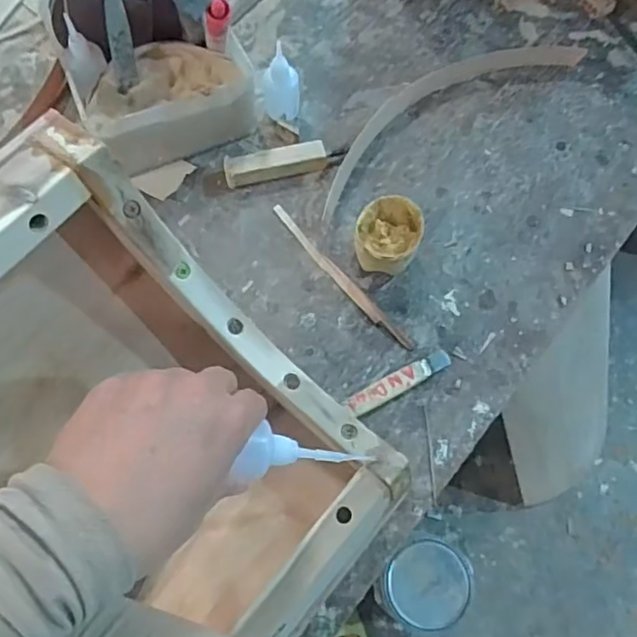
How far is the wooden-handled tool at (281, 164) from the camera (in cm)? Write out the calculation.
Edge pixels: (225, 176), (340, 153)
Physical span parallel to the image plane ≈ 11.2 cm
Apparent span = √((340 - 225)² + (176 - 153)²) = 117 px
Focal length ≈ 600 px
Depth = focal length · physical span / apparent span = 600 · 11.2 / 117 = 57.4 cm
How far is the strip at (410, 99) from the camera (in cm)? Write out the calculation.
Edge pixels: (320, 219), (586, 50)
Physical span parallel to the image plane ≈ 31.4 cm
Apparent span = √((586 - 320)² + (219 - 50)²) = 315 px
Depth = focal length · physical span / apparent span = 600 · 31.4 / 315 = 59.8 cm
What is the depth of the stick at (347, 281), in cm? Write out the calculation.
Edge pixels: (273, 208), (410, 350)
Physical span parallel to the image plane ≈ 17.8 cm
Apparent span = √((410 - 273)² + (350 - 208)²) = 197 px
Depth = focal length · physical span / apparent span = 600 · 17.8 / 197 = 54.2 cm
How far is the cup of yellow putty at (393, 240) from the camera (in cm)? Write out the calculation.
Edge pixels: (389, 195), (389, 275)
Physical span parallel to the image plane ≈ 7.0 cm
Apparent span = 275 - 195 = 80 px
Depth = focal length · physical span / apparent span = 600 · 7.0 / 80 = 52.5 cm
